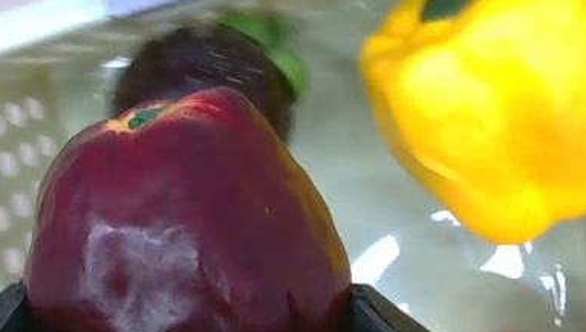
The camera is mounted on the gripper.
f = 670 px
**which of the spot at (349, 227) and the spot at (534, 130) does the camera see from farther away**
the spot at (349, 227)

**I want to know how far the spot at (435, 26) is from the spot at (534, 130).**
4.2 cm

**For this image, determine the depth of the spot at (435, 26).**
20.8 cm

**Looking at this photo, what's the depth of the spot at (351, 164)?**
26.8 cm

**Using depth, how far is the spot at (218, 130) from the spot at (349, 227)?**
15.4 cm

**From where this photo was taken, how far away is the spot at (218, 130)?**
12.8 cm

